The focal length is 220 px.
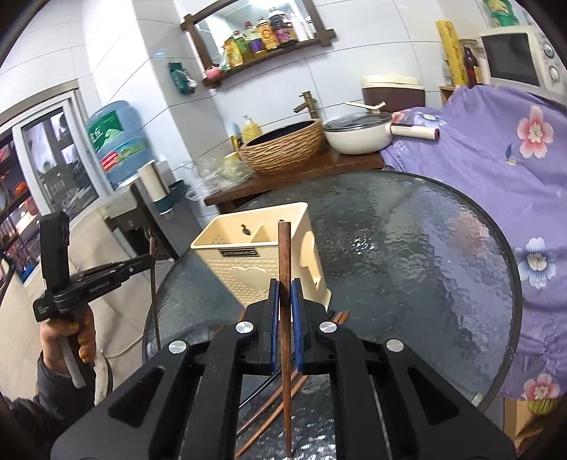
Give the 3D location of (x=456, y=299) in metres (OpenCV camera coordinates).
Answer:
(0.238, 0.097, 0.217)

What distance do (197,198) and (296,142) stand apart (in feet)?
1.748

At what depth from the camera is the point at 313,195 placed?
2.044 ft

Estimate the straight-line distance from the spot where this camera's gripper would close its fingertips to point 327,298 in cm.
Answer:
20.2

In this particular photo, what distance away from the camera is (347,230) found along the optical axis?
1.430 feet

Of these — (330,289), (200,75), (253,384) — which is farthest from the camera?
(200,75)

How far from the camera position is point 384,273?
0.312 metres

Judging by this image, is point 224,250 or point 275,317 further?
point 224,250

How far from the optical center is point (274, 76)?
96.9cm

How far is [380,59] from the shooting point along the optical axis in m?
0.780

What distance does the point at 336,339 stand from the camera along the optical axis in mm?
71

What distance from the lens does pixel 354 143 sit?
70.6 cm

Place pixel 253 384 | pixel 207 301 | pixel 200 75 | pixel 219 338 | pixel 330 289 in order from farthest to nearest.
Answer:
pixel 200 75 > pixel 207 301 > pixel 330 289 > pixel 253 384 > pixel 219 338

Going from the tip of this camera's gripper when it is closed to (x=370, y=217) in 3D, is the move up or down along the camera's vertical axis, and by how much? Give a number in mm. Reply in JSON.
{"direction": "up", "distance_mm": 61}

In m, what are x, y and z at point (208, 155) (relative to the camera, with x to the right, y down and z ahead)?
(-0.390, -0.382, 1.046)

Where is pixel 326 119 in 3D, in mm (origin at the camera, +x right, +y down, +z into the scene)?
(237, -592, 1060)

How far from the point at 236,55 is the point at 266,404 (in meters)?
1.304

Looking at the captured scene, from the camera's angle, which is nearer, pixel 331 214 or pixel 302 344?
pixel 302 344

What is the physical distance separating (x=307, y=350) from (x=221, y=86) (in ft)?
4.493

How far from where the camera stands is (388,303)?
0.874 ft

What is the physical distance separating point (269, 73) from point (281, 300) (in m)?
1.222

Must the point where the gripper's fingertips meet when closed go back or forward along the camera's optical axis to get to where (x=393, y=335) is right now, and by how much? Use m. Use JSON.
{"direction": "forward", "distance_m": 0.095}

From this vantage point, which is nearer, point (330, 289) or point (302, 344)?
point (302, 344)

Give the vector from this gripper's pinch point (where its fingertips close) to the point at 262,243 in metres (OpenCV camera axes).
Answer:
(-0.022, -0.022, 0.082)

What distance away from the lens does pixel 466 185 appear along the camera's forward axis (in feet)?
1.459

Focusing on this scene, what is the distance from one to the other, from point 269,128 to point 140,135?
2.346 ft

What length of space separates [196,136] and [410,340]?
1133 millimetres
